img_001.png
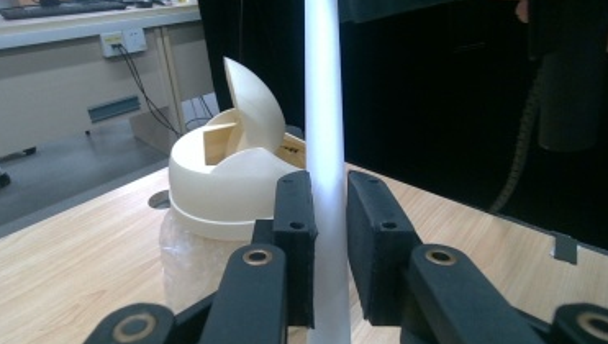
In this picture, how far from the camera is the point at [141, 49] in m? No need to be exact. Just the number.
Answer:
1.4
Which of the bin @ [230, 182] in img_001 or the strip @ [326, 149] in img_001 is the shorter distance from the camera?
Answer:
strip
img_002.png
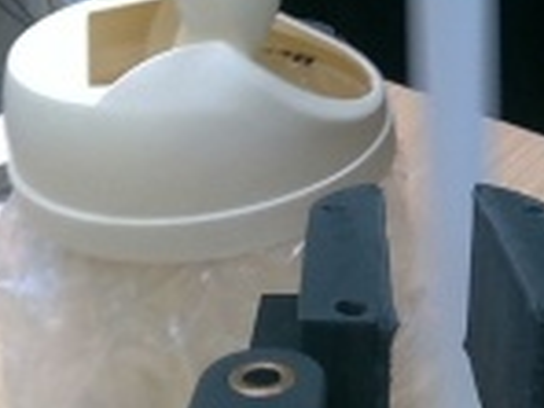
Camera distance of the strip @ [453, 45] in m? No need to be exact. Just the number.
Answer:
0.1
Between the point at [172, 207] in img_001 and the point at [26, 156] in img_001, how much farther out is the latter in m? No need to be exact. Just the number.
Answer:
1.6
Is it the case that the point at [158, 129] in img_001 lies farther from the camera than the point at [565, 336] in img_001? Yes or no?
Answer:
Yes.
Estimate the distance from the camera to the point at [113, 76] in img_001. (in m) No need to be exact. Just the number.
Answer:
1.4
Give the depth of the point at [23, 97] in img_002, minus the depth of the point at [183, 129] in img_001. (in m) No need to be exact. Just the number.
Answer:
-1.4
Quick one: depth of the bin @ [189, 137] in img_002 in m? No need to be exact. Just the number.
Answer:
0.2
